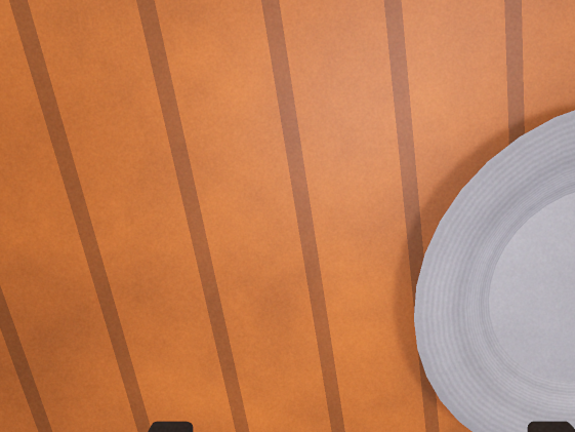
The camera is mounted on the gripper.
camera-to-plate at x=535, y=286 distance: 221 millimetres
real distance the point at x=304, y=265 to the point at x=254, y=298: 27 millimetres
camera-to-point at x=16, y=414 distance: 238 millimetres
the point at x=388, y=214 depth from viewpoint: 215 millimetres
